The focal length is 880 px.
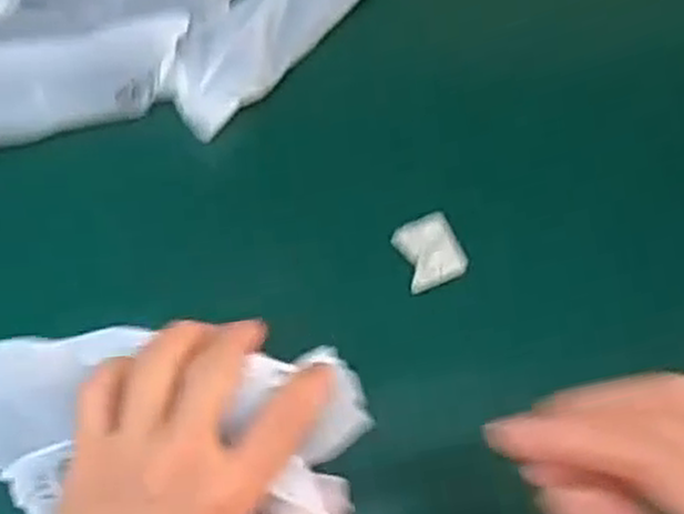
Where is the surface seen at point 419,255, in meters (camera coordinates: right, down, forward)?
(0.035, 0.001, 0.414)

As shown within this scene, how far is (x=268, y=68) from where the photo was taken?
42.1 centimetres

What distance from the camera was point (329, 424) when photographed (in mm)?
357

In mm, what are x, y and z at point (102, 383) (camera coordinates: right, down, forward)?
(-93, 49, 332)

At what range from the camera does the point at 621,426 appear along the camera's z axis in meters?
0.241

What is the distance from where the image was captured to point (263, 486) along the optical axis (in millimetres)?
330

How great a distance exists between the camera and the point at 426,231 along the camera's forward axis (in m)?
0.416

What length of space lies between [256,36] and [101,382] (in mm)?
181

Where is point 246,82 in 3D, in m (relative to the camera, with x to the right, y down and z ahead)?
(-0.046, -0.080, 0.416)

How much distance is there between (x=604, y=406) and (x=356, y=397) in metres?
0.138

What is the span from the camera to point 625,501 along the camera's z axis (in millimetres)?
237

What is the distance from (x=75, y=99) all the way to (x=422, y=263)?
176 millimetres

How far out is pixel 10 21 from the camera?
1.345ft

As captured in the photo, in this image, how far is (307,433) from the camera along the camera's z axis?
348 millimetres

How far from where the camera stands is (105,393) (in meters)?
0.330
